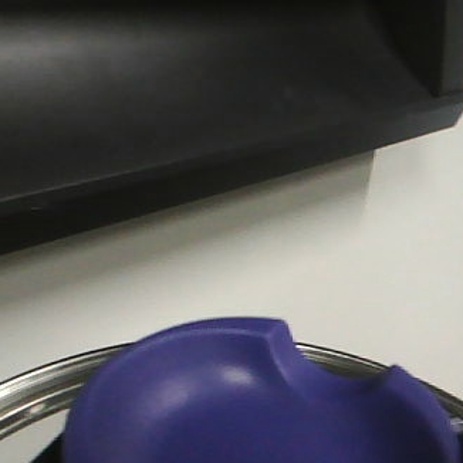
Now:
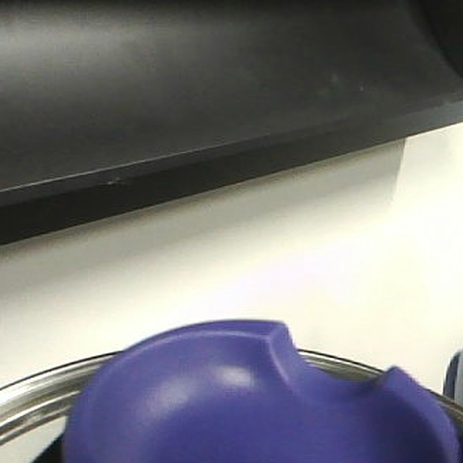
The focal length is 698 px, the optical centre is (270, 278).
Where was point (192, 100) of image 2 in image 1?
[130, 116]
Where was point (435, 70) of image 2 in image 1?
[396, 80]
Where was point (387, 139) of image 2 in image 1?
[352, 152]
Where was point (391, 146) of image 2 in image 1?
[359, 159]
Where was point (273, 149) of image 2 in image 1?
[219, 167]
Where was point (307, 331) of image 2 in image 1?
hidden
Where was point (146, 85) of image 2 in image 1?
[79, 102]
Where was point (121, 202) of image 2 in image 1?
[49, 227]
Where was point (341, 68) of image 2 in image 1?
[295, 80]
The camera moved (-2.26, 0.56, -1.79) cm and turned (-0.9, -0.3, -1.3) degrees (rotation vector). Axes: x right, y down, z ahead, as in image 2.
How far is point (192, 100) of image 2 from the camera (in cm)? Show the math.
Same point in image 1: (130, 116)
Lens distortion: small
Without the rotation = (130, 116) rotated by (0.9, 0.3, 1.3) degrees = (137, 101)
Shift in x = 137 - 192 = -55 px
Pixels from centre = 137 - 270 = -133 px
Depth = (focal length * move right - pixels from centre * move ahead) / shift = (698 * (-2.26) - (-133) * (-1.79)) / (-55) = (-1577.48 - 238.07) / (-55) = -1815.55 / (-55) = 33.0 cm
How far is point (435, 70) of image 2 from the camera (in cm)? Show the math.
Same point in image 1: (396, 80)
Lens distortion: small
Without the rotation = (396, 80) rotated by (0.9, 0.3, 1.3) degrees = (405, 71)
Shift in x = 405 - 435 = -30 px
Pixels from centre = 405 - 270 = 135 px
Depth = (focal length * move right - pixels from centre * move ahead) / shift = (698 * (-2.26) - 135 * (-1.79)) / (-30) = (-1577.48 - (-241.65)) / (-30) = -1335.83 / (-30) = 44.5 cm
